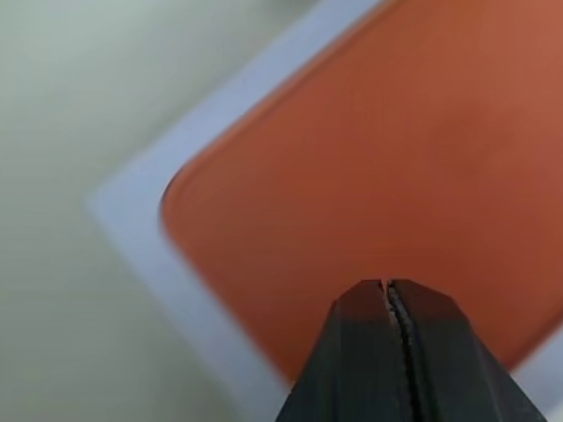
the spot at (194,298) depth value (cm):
11
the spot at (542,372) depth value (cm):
9
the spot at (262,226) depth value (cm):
11
